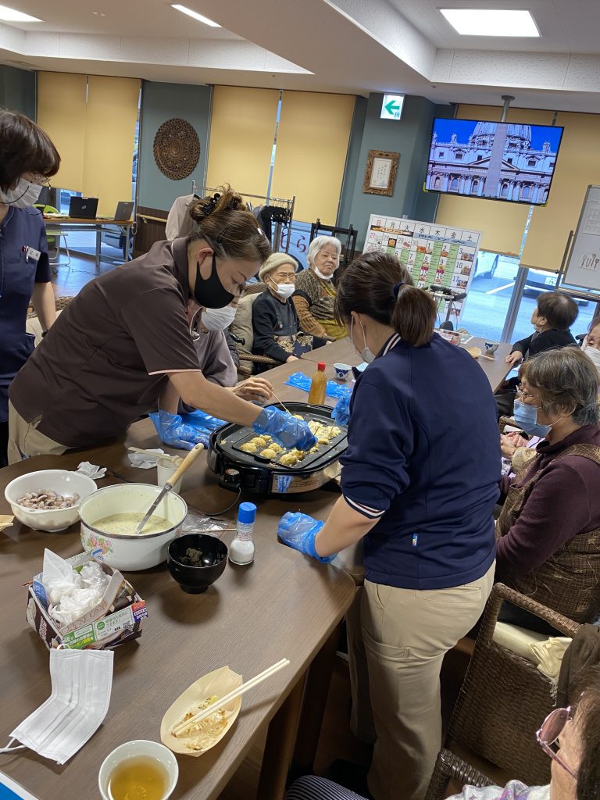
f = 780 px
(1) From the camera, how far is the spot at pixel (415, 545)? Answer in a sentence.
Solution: In camera coordinates, the spot at pixel (415, 545) has a depth of 158.7 cm.
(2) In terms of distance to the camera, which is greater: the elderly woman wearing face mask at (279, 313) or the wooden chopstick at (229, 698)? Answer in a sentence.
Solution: Given the elderly woman wearing face mask at (279, 313) and the wooden chopstick at (229, 698), the farther one from the lens is the elderly woman wearing face mask.
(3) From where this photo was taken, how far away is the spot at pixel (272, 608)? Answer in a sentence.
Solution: The estimated depth of the spot at pixel (272, 608) from the camera is 149.1 cm.
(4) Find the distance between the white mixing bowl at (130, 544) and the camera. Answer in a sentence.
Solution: The depth of the white mixing bowl at (130, 544) is 147.2 cm.
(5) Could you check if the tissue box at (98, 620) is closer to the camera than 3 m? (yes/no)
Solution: Yes.
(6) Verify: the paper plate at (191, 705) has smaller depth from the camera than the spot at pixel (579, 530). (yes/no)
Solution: Yes.
